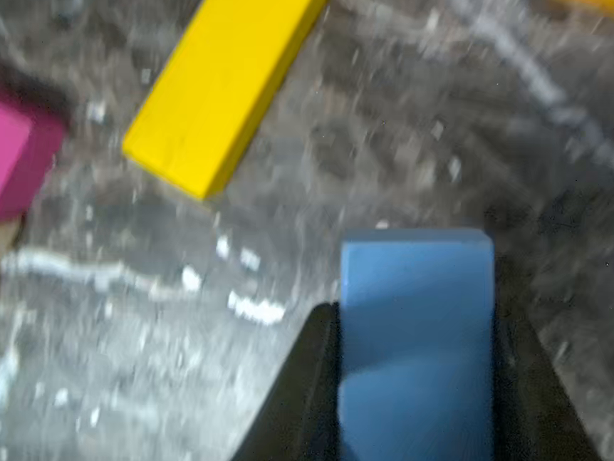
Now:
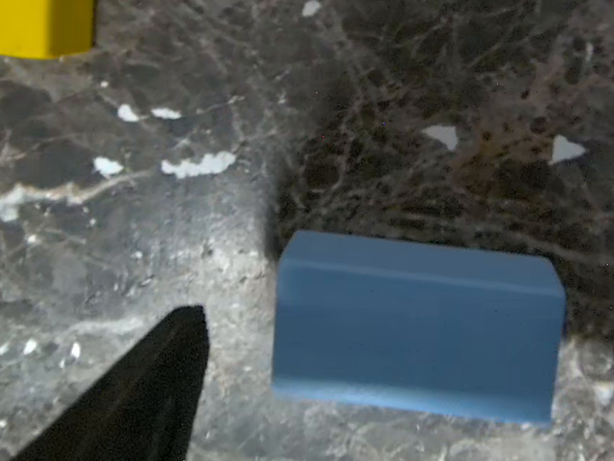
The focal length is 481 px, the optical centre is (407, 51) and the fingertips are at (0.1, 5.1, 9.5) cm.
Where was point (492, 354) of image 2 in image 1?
out of view
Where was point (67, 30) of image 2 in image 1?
[221, 176]
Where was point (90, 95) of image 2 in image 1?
[203, 221]
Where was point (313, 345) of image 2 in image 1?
out of view
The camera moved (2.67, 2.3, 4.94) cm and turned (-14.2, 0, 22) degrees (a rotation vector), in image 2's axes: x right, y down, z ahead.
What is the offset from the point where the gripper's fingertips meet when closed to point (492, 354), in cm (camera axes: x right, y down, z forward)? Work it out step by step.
Same point in image 1: out of view, so can't triangulate
Depth ~ 9.8 cm
Right of the camera ~ 1.7 cm
Down from the camera ~ 5.8 cm
Offset = (right, down, depth) - fingertips = (1.7, 5.8, 9.8) - (0.1, 5.1, 9.5) = (1.6, 0.7, 0.3) cm
Between the fingers? yes
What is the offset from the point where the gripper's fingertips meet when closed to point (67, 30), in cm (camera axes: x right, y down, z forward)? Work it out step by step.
Same point in image 1: (221, 176)
Lens distortion: small
Without the rotation = (221, 176) rotated by (14.2, 0, -22) degrees = (265, 114)
Disparity in x = 265 - 67 = 198 px
Pixels from centre = 265 - 407 = -142 px
Depth = (focal length * move right - pixels from centre * move ahead) / disparity = (481 * 2.67 - (-142) * 4.94) / 198 = (1284.27 - (-701.48)) / 198 = 1985.75 / 198 = 10.0 cm
Right of the camera = (x - centre x) * depth / focal length = (67 - 407) * 10.0 / 481 = -7.1 cm
Down from the camera = (y - centre y) * depth / focal length = (30 - 51) * 10.0 / 481 = -0.4 cm
Offset = (right, down, depth) - fingertips = (-7.1, -0.4, 10.0) - (0.1, 5.1, 9.5) = (-7.2, -5.5, 0.5) cm
Between the fingers? no
